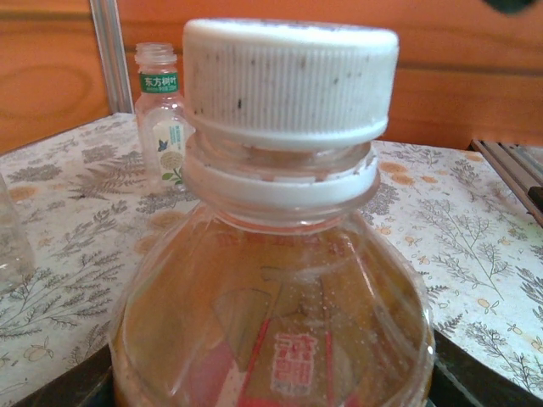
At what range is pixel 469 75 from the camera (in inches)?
21.93

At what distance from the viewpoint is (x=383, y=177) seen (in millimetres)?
454

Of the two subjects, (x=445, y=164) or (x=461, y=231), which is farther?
(x=445, y=164)

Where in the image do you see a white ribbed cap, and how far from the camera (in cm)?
(288,76), 5.6 cm

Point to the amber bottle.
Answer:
[271, 322]

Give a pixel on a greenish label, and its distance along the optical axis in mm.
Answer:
(159, 83), 335 mm

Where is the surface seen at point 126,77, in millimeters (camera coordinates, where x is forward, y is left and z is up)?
(710, 314, 270)

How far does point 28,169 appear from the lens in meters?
0.44

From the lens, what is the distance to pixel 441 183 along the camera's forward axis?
443 millimetres

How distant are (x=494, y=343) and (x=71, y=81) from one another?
29.50 inches

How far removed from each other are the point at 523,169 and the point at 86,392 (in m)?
0.60

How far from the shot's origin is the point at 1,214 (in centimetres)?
29.4

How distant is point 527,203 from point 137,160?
51.2 centimetres

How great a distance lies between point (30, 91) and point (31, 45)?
7.3 cm

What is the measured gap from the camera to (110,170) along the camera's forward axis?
17.60 inches

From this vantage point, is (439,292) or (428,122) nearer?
(439,292)

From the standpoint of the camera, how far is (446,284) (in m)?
0.27

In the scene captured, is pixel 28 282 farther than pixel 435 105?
No

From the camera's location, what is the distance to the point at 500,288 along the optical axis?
270 millimetres

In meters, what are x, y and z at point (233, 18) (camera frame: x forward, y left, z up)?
(0.603, 0.070, 0.339)
